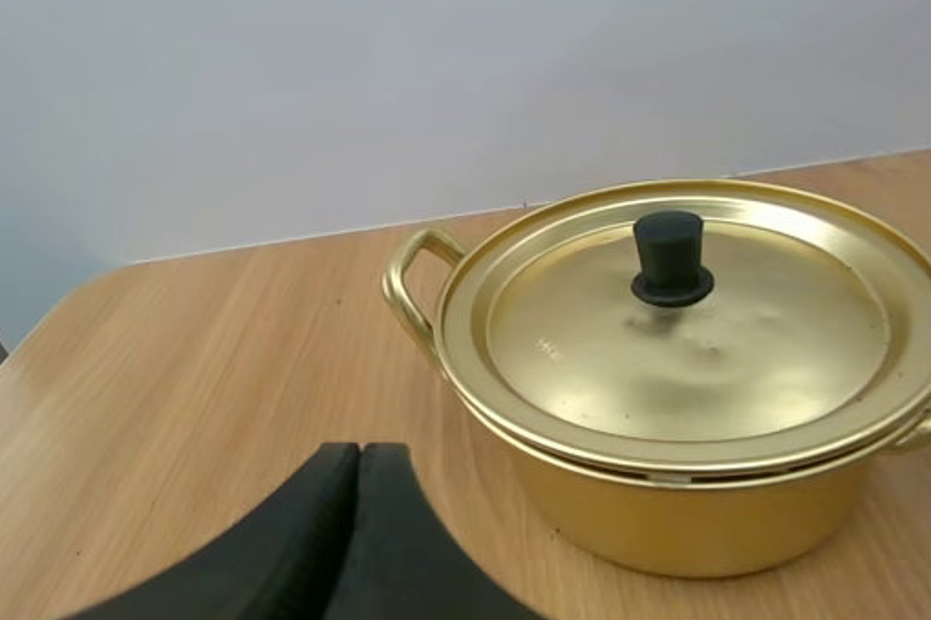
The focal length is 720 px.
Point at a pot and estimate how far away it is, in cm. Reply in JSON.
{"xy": [694, 359], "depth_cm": 21.5}
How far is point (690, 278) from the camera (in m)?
0.233
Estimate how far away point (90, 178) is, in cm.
49.6
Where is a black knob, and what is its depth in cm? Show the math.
Position in the image: (674, 278)
Opposite edges: (672, 211), (672, 306)
Apparent size = 306 − 211 = 95 px
Physical size ≈ 3.2 cm
Depth = focal length × physical size / apparent size = 720 × 3.2 / 95 = 24.3 cm
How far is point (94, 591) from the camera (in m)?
0.276
